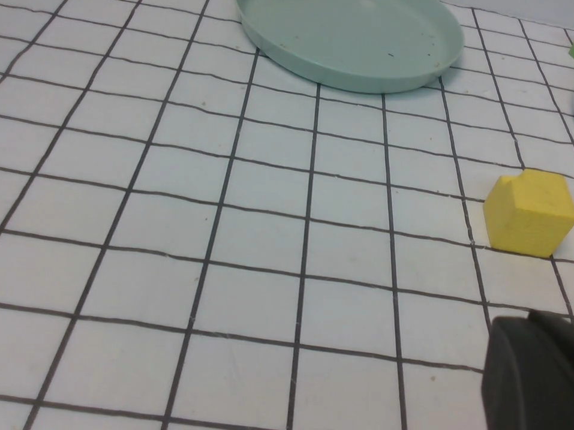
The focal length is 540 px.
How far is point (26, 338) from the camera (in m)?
0.214
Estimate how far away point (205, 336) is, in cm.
23.0
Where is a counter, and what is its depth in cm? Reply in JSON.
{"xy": [170, 238], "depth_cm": 26.3}
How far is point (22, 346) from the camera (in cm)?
21.2
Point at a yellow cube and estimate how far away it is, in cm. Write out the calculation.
Location: (529, 212)
Edges: (523, 254), (537, 169)
Size in pixels = √((537 − 523)² + (254 − 169)²) = 86 px
Physical size ≈ 4.8 cm
Distance = focal length × physical size ÷ size in pixels = 540 × 4.8 ÷ 86 = 30.1 cm
